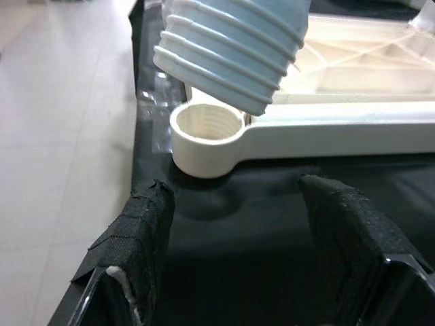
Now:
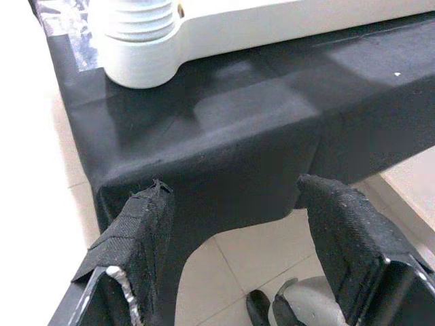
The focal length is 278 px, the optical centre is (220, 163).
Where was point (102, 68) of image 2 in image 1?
[171, 153]
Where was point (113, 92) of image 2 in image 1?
[174, 174]
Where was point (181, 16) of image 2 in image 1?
[247, 124]
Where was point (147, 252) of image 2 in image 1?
on the gripper
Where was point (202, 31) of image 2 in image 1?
[263, 137]
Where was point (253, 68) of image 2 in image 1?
hidden
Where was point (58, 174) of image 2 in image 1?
hidden
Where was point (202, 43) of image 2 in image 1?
[262, 147]
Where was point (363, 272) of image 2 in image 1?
on the gripper
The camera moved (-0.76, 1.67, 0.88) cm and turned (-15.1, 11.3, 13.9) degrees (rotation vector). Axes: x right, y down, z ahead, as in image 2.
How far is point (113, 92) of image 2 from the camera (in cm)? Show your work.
In image 1: (174, 174)
Lens distortion: small
With the camera's turn undone = (174, 174) rotated by (15.1, -11.3, -13.9) degrees = (109, 118)
Parallax in y = 118 - 92 = 26 px
Pixels from centre = 118 - 163 = -45 px
Depth = (focal length * move down - pixels from centre * move ahead) / parallax = (278 * 1.67 - (-45) * 0.88) / 26 = (464.26 - (-39.6)) / 26 = 503.86 / 26 = 19.4 cm
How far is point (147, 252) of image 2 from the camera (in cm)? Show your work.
In image 1: it moves with the camera, so can't triangulate
Depth by eye: about 7.3 cm
